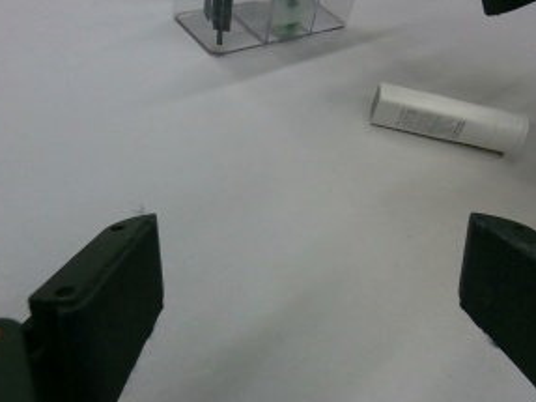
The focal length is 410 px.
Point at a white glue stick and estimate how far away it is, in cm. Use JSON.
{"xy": [413, 111], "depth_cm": 23.7}
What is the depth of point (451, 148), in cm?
24.9
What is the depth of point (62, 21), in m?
0.261
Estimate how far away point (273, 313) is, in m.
0.159
